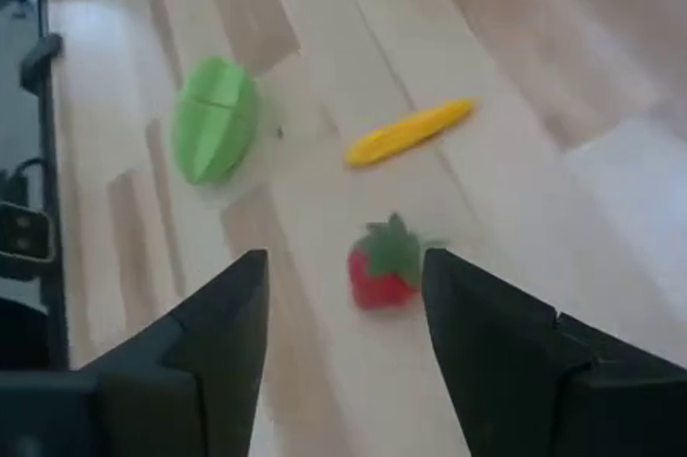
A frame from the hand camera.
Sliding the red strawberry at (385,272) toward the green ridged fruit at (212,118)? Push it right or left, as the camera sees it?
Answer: left
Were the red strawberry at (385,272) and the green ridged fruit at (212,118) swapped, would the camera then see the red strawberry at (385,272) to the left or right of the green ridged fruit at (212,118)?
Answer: left
